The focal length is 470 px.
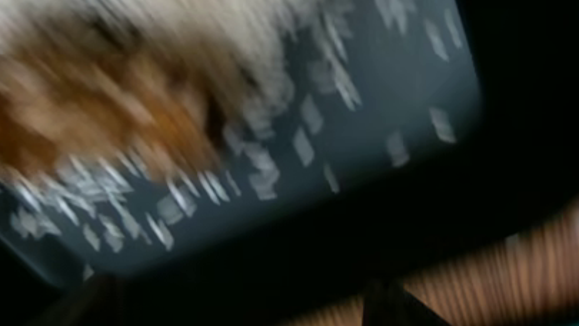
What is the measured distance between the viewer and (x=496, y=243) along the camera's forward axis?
0.129 meters

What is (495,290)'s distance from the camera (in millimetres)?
199

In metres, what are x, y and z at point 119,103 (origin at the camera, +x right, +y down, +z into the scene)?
(-0.048, -0.017, 0.127)

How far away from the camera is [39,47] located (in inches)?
4.63

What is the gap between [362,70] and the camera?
132 mm

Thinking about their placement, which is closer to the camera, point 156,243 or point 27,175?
point 27,175

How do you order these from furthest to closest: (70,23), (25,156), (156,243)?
(156,243), (25,156), (70,23)

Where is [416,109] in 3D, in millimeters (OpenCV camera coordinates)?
(37, -16, 141)

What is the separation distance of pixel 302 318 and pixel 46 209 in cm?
9.0

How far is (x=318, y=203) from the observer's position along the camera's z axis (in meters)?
0.158

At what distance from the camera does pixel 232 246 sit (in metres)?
0.164

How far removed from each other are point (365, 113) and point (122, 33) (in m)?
0.073

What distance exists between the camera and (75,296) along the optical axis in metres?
0.077

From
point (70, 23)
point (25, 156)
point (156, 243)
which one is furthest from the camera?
point (156, 243)

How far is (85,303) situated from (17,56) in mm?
79

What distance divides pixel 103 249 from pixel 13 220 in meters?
0.032

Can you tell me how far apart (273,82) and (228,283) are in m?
0.069

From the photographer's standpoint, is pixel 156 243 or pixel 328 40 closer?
pixel 328 40

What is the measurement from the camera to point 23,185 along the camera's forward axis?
143mm

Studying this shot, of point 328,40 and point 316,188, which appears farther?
point 316,188

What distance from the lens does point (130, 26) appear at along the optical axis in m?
0.117

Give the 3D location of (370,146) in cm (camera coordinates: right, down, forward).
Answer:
(2.5, -0.5, 14.8)

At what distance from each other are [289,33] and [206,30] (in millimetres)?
22
